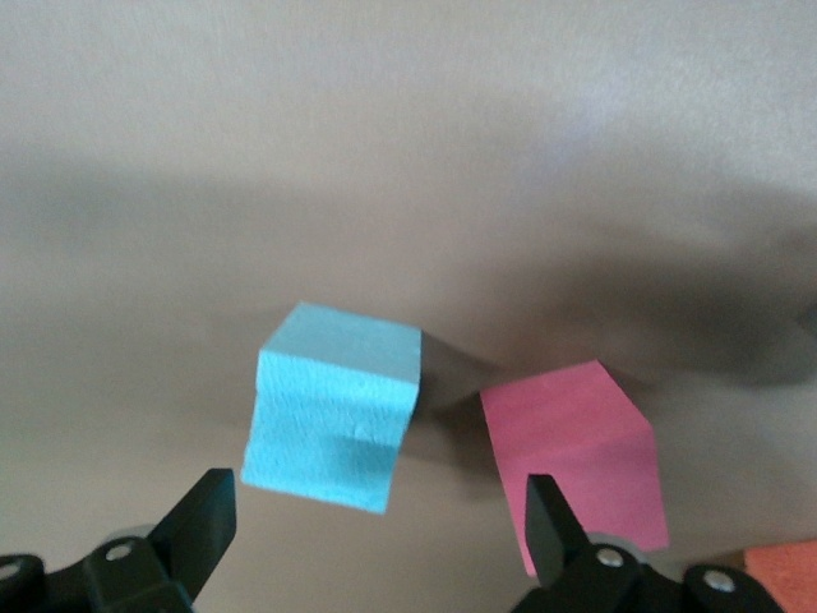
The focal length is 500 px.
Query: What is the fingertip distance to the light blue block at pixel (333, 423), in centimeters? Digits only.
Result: 3.4
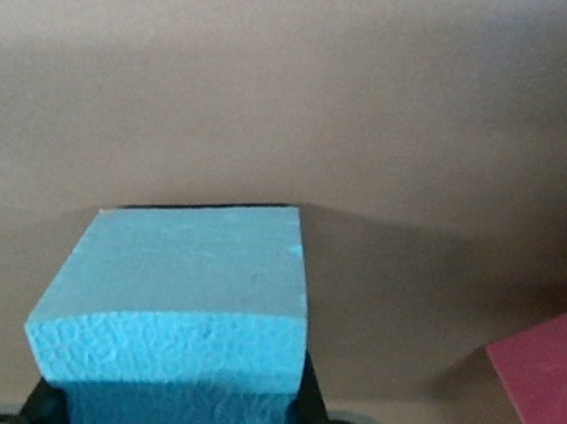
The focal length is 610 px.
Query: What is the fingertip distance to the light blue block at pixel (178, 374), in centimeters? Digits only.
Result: 4.3
